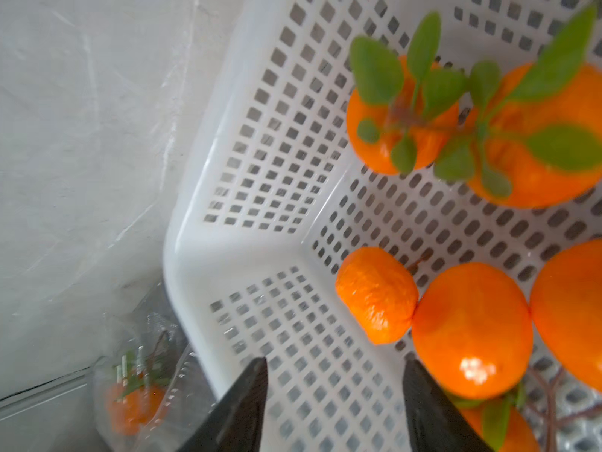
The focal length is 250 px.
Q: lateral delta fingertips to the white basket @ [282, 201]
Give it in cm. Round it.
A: 5 cm left.
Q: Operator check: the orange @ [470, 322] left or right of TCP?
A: Right.
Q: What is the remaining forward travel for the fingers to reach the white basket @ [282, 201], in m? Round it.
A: 0.13 m.
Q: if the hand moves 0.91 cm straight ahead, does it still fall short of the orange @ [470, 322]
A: Yep.
